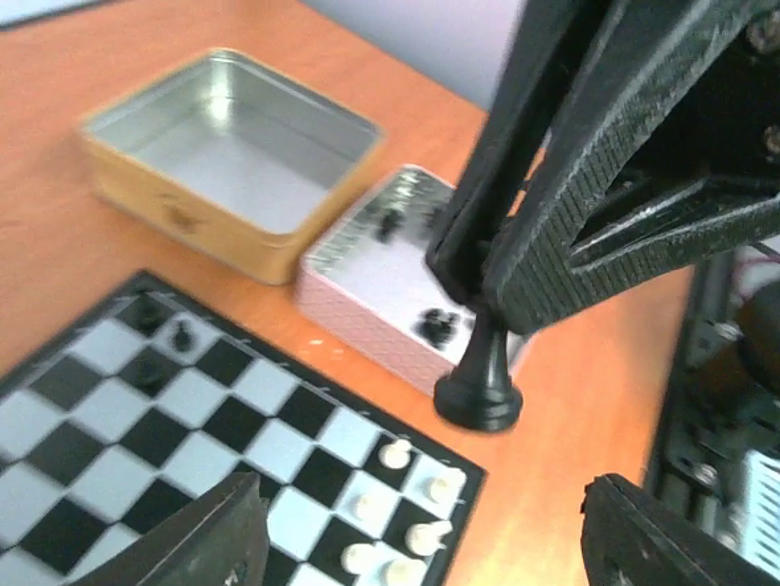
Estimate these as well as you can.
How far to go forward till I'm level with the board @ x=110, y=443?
16 cm
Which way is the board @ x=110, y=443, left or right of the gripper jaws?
left
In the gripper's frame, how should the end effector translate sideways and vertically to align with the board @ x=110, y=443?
left by 18 cm, down by 12 cm
